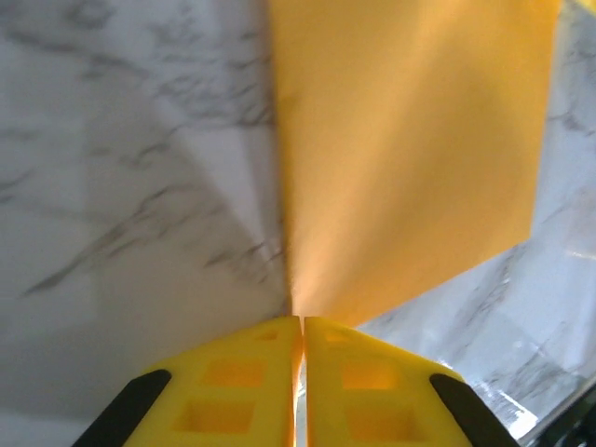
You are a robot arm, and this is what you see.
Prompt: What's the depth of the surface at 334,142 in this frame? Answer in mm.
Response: 78 mm or so.

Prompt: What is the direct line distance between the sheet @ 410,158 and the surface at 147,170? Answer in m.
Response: Somewhere around 0.064 m.

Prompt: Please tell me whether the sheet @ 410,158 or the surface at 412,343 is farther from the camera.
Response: The surface at 412,343 lies farther out.

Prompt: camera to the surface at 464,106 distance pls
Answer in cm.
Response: Around 9.7 cm.

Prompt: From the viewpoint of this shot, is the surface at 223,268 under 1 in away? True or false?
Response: false

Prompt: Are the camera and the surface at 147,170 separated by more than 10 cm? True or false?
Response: false

